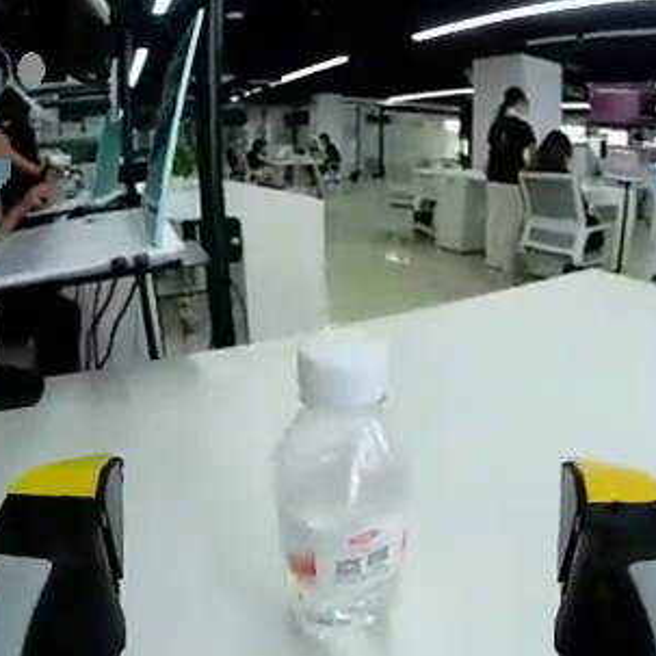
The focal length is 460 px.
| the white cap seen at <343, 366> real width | 3.1 cm |
